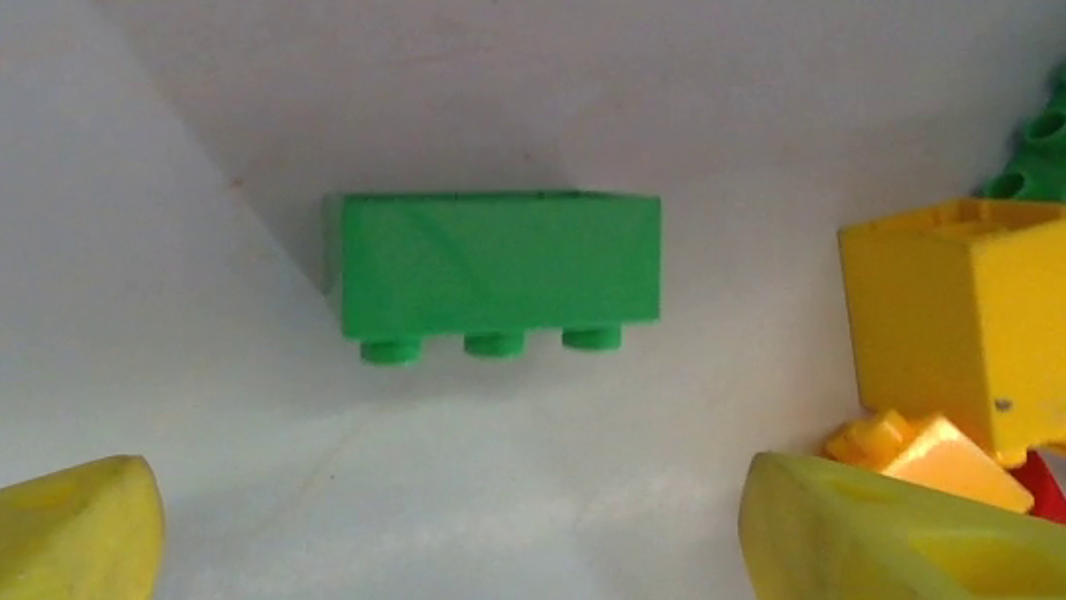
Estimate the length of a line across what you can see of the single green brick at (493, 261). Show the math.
Physical size ≈ 2.5 cm
Endpoints: (493, 193), (495, 357)
Size in the image = √((495 − 493)² + (357 − 193)²) = 164 px
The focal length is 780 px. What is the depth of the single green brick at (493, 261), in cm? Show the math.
Distance = focal length × physical size ÷ size in the image = 780 × 2.5 ÷ 164 = 11.9 cm
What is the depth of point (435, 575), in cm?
14.3
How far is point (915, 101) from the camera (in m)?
0.160
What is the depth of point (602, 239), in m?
0.112
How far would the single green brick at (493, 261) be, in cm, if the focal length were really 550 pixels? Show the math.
Distance = focal length × physical size ÷ size in the image = 550 × 2.5 ÷ 164 = 8.4 cm
